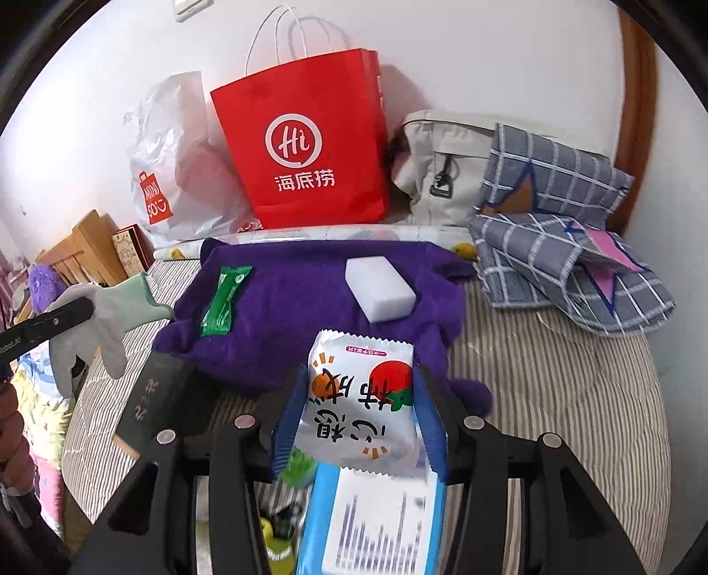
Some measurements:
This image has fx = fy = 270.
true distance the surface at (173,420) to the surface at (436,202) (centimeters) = 41.1
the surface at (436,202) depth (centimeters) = 35.8
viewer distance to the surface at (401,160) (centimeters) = 36.8
